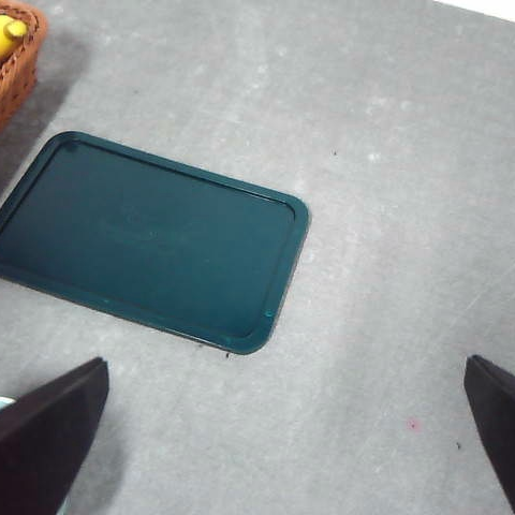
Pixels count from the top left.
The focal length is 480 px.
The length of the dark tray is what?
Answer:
27 centimetres
